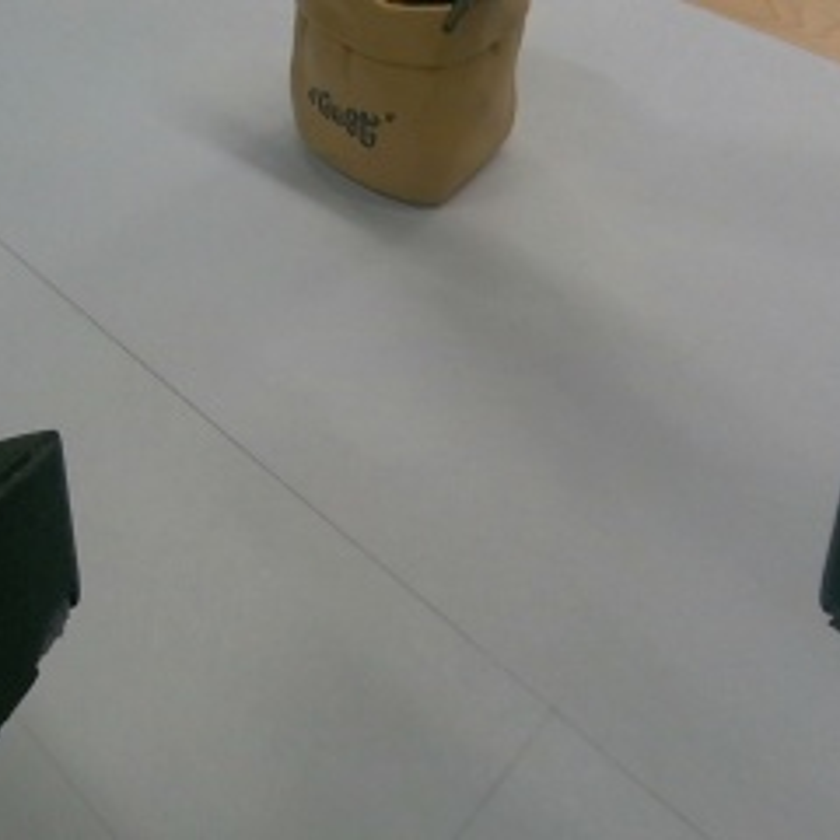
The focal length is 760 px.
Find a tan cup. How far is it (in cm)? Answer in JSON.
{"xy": [400, 96], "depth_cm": 24.7}
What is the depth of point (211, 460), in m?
0.233
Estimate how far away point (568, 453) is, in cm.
23.1
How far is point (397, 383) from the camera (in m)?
0.246
